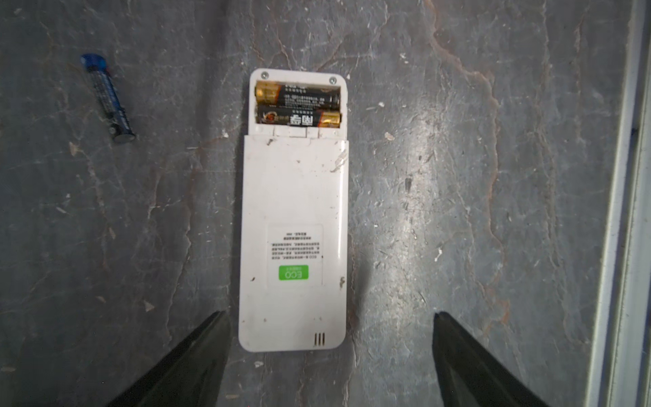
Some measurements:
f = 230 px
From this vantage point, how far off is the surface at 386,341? 5.4 inches
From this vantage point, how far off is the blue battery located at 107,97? 4.6 inches
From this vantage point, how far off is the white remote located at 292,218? 4.6 inches
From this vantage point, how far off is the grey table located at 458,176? 5.7 inches
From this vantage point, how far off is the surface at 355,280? 5.4 inches
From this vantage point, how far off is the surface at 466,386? 3.0 inches
